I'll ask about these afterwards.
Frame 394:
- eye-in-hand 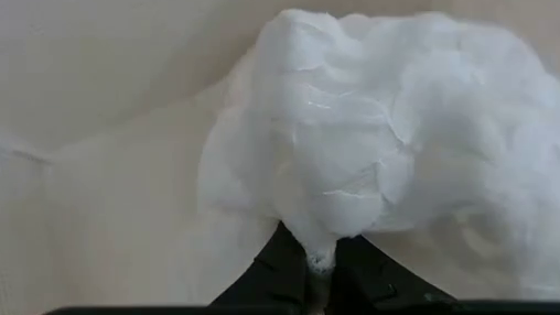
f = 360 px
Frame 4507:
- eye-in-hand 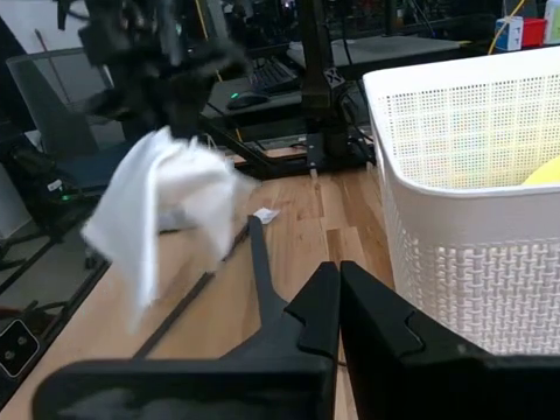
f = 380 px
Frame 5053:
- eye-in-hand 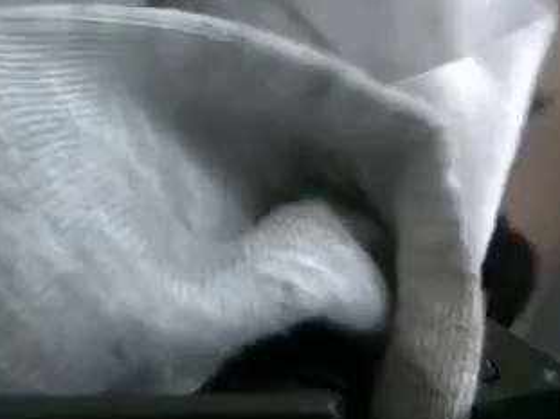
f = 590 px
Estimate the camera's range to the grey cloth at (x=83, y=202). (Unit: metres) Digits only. 0.087
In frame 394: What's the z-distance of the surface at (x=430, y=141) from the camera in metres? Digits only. 0.097
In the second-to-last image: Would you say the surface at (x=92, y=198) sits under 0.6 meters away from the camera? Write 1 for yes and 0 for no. 0
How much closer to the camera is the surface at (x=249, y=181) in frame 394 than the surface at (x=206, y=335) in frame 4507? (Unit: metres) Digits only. 0.302
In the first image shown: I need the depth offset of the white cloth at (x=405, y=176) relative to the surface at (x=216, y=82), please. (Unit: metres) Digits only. -0.178
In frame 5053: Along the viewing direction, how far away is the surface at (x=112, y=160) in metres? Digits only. 0.091
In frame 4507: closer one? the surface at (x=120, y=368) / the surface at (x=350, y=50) surface at (x=120, y=368)
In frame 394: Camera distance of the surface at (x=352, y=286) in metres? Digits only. 0.065
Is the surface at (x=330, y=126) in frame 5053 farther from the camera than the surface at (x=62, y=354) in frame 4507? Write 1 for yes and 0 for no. 0
